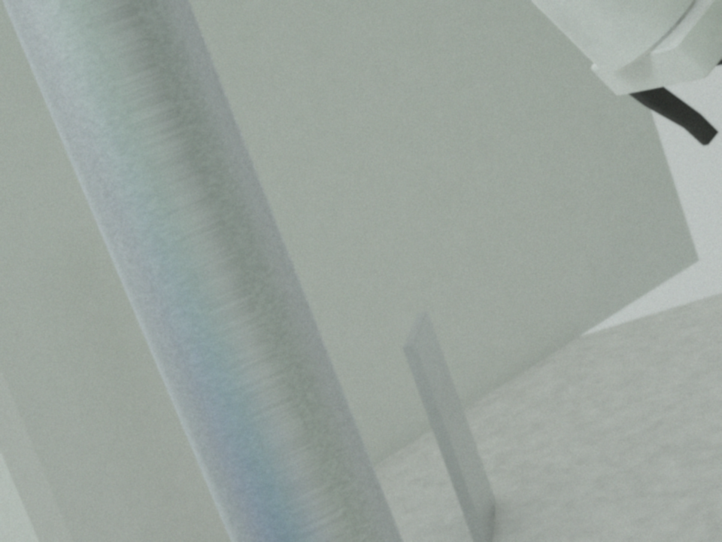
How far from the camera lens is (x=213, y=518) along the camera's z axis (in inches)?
139.00

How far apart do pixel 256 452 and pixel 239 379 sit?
1.9cm

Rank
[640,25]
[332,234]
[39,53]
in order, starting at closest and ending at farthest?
[39,53] < [640,25] < [332,234]

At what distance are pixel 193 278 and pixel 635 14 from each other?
409 mm

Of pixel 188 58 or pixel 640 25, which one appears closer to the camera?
pixel 188 58

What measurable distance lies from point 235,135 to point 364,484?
0.317 feet

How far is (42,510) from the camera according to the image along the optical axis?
2.139 meters

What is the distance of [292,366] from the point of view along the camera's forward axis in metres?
0.276

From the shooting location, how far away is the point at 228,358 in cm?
27.0

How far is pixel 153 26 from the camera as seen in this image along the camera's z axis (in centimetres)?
26.1

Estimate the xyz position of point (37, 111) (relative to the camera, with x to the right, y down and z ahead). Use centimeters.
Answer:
(-98.2, -48.6, 332.0)

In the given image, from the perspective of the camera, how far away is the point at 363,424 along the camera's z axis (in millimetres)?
3924

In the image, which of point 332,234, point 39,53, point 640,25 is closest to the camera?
point 39,53

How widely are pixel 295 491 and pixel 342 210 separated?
3.702m

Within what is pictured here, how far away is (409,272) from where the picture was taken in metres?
4.124

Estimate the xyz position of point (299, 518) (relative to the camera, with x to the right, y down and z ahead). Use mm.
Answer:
(-16, 63, 277)

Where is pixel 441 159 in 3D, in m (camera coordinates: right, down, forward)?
(0.314, -0.438, 4.279)

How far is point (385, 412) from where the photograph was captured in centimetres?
398.8

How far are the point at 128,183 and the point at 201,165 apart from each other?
1.8cm

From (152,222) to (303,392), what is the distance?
5.7 cm

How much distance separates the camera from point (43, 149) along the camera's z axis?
3.318 metres

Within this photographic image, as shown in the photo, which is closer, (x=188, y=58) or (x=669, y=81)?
(x=188, y=58)
